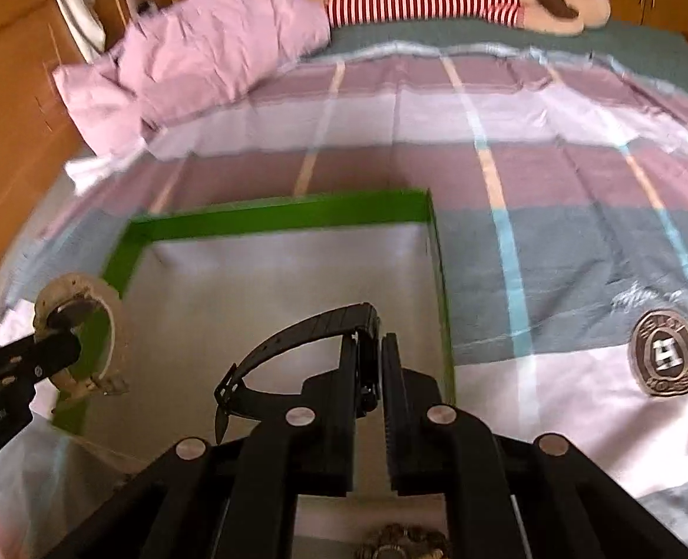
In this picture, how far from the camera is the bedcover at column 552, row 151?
35.4 cm
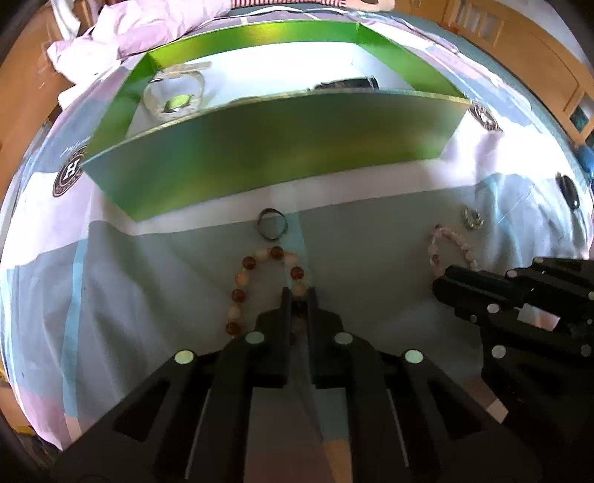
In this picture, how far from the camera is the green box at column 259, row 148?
12.2 cm
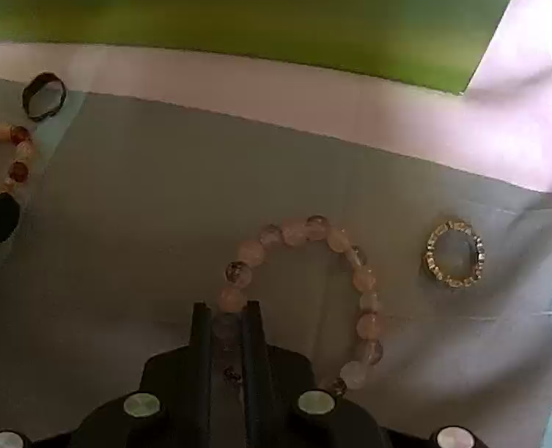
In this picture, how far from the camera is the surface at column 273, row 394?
8.4 cm
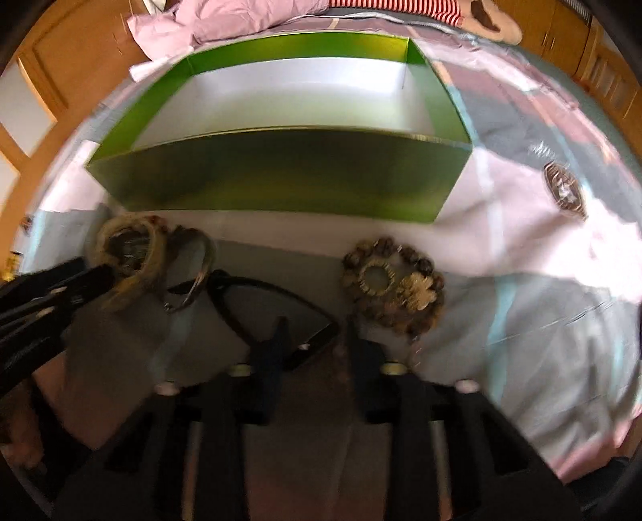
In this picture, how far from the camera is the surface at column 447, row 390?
6.3 cm
